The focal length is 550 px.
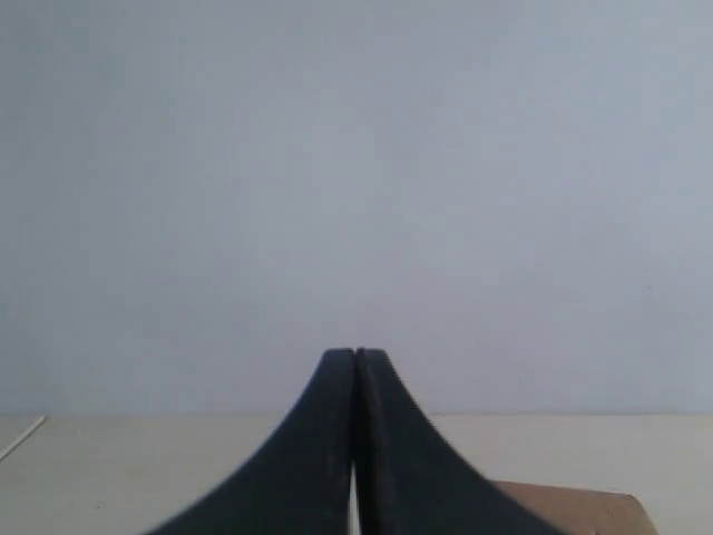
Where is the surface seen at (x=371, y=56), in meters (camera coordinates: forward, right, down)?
(0.598, 0.018, -0.202)

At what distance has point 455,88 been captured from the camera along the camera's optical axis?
613 mm

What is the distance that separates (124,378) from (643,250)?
0.655m

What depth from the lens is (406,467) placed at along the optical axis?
73 mm

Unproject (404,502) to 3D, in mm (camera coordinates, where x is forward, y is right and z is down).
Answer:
(64, 6, 30)

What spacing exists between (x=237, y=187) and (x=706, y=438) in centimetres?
63.1

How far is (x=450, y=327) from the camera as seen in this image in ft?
2.257

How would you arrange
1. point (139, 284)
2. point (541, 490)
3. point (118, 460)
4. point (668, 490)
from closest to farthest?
point (541, 490), point (668, 490), point (118, 460), point (139, 284)

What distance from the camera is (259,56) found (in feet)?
1.948

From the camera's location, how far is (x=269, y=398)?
697 millimetres

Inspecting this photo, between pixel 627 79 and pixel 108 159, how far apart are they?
1.931ft

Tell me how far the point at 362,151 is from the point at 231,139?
0.488 ft

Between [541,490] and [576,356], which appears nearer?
[541,490]

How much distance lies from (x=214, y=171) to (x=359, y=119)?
17.5 cm

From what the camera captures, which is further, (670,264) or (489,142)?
(670,264)

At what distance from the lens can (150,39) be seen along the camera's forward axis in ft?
1.924

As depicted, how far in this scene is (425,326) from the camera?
686 millimetres

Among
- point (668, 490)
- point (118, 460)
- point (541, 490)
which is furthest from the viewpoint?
point (118, 460)

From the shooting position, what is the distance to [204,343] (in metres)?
0.676

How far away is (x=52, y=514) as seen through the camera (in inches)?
20.33

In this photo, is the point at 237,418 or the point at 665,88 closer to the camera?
the point at 665,88

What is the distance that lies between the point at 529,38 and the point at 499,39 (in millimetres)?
34

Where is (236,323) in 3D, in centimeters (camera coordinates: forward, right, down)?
(67.2, -14.4, 9.9)
